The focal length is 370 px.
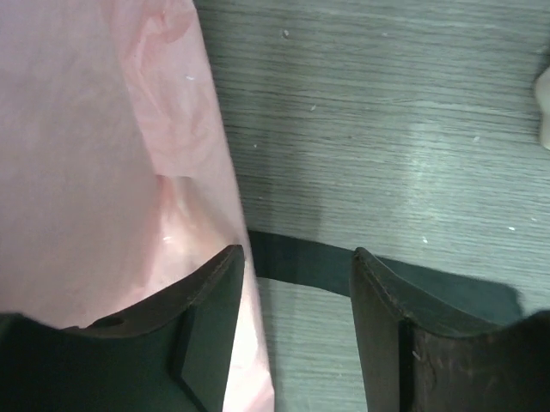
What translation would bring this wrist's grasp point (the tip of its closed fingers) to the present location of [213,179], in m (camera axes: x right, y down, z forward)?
(-0.036, -0.032, 0.029)

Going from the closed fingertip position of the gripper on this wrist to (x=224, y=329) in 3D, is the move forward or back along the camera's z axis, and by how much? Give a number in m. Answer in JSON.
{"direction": "back", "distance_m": 0.033}

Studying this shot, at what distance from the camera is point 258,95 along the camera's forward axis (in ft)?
0.577

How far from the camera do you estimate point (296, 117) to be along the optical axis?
17.7cm

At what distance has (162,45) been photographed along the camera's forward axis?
0.554 ft

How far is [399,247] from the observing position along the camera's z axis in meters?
0.189

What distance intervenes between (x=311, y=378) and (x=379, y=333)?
0.456ft

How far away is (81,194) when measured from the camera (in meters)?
0.190

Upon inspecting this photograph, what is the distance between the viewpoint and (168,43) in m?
0.168

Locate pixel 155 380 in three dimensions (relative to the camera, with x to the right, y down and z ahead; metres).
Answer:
(-0.020, 0.030, 0.064)

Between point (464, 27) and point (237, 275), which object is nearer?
point (237, 275)

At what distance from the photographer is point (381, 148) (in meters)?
0.177

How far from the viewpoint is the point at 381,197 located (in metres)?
0.183

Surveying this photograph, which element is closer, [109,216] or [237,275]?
[237,275]

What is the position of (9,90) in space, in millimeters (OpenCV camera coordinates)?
(-124, -54, 182)

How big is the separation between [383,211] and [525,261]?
8.1 centimetres

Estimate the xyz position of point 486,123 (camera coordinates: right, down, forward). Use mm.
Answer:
(101, -40, 170)

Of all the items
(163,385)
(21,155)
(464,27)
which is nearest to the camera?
(163,385)

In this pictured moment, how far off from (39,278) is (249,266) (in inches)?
4.25

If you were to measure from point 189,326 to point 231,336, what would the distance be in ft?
0.156

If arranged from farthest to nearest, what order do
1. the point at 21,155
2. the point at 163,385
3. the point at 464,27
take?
1. the point at 21,155
2. the point at 464,27
3. the point at 163,385

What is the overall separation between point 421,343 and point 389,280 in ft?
0.141

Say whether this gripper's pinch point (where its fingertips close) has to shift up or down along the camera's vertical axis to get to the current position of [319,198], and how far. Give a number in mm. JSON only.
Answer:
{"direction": "up", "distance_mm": 24}

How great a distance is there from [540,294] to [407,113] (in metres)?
0.123

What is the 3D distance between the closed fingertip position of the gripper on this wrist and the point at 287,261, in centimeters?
4.7

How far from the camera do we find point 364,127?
0.576 ft
